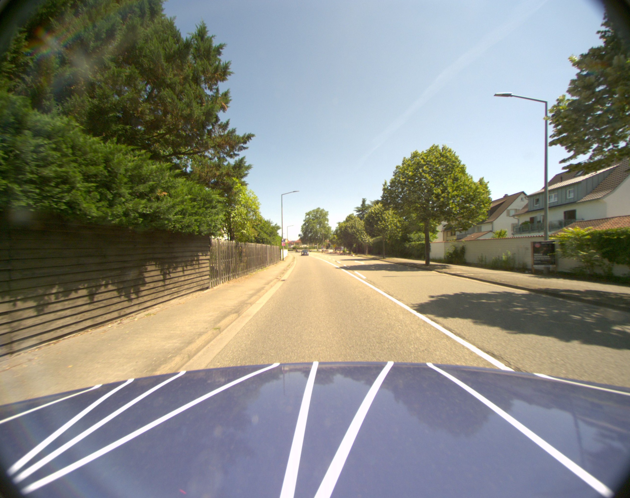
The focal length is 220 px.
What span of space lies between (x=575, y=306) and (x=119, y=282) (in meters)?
11.5

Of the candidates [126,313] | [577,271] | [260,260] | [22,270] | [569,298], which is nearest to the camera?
[22,270]

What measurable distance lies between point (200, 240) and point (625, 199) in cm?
3718

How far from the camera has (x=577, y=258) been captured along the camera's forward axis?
9.37 metres

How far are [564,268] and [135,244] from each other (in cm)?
1614

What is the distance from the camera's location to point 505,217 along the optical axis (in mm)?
39373

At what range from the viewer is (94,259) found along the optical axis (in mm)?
4053

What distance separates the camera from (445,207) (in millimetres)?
13268

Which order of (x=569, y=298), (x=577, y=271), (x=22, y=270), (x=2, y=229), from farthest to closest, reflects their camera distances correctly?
(x=577, y=271) → (x=569, y=298) → (x=22, y=270) → (x=2, y=229)

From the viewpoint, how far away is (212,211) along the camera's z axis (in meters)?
7.15

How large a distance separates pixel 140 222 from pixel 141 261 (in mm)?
1158

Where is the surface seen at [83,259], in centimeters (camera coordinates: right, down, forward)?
(-405, 13, 386)

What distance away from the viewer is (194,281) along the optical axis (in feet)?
23.4

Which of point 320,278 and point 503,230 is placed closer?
point 320,278

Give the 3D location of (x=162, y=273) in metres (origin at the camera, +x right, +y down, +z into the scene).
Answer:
(-3.96, 0.58, 5.71)

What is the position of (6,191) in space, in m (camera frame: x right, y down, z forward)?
(-3.48, -0.67, 2.49)

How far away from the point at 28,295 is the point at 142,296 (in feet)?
6.55

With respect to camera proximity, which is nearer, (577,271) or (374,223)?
(577,271)

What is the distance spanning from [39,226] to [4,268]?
25.7 inches

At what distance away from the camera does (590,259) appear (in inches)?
349

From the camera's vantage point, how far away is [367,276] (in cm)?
1416

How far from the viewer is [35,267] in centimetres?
322

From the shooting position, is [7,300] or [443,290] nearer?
[7,300]
